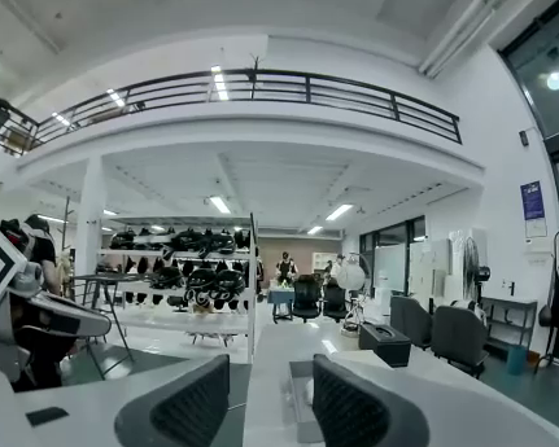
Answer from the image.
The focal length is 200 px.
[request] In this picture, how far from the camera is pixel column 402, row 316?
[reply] About 4.6 feet
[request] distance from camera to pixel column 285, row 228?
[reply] About 16.8 feet
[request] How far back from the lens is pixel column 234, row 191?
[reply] About 11.7 feet
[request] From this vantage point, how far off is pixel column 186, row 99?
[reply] About 7.6 feet
